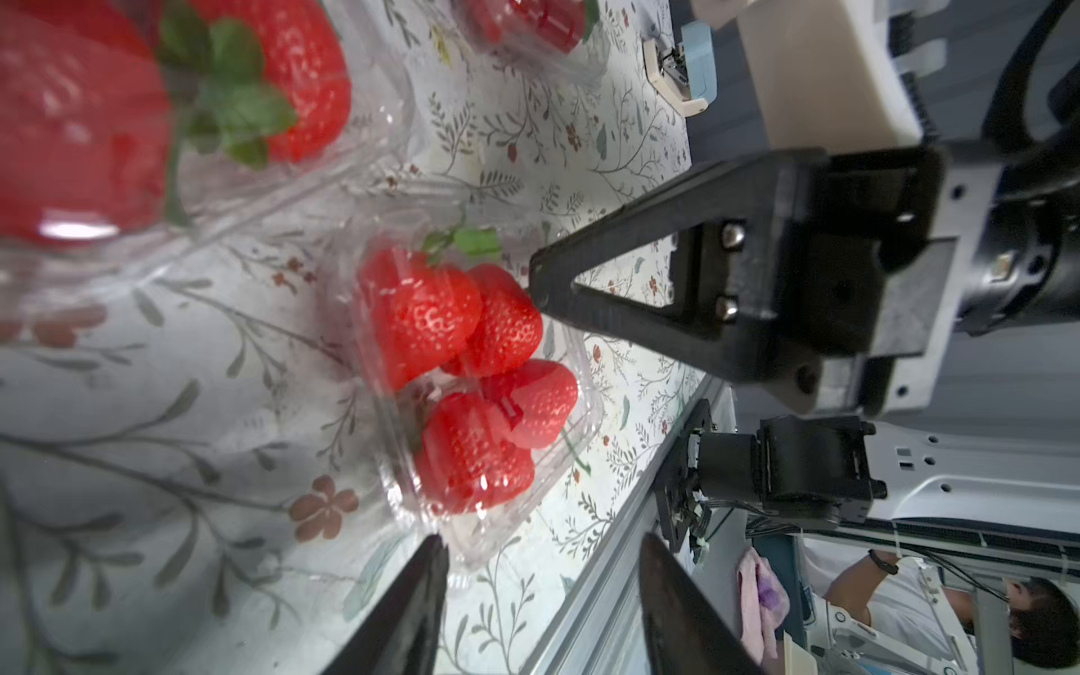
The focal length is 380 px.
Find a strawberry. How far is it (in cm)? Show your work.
Position in the image: (534, 395)
Edge pixels: (521, 366), (552, 443)
Size in pixels = √((552 − 521)² + (443 − 366)²) = 83 px
Real size ≈ 3.1 cm
Depth = focal length × real size / size in pixels = 380 × 3.1 / 83 = 14.2 cm
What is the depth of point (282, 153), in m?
0.091
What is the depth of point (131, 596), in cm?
8.1
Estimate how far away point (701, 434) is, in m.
0.398
